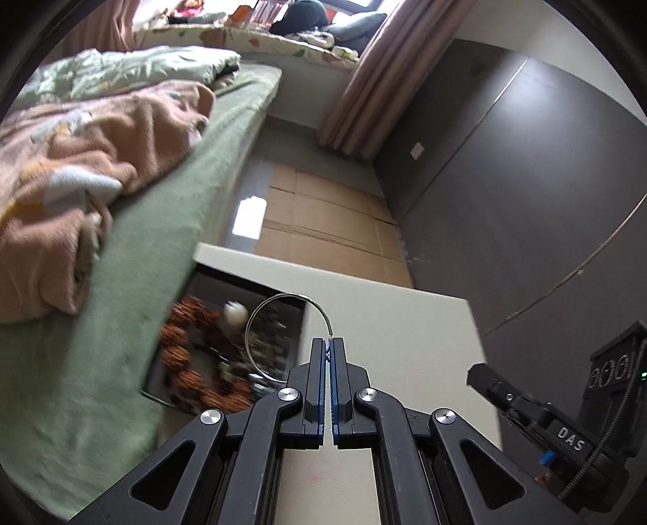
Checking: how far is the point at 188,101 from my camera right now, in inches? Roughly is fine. Approximately 14 in
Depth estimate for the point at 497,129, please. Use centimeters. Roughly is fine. Approximately 66 cm
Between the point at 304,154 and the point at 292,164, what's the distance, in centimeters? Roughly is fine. Approximately 18 cm
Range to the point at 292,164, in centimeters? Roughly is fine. Approximately 124 cm
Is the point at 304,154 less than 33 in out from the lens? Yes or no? No
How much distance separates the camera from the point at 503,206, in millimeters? Approximately 662 mm
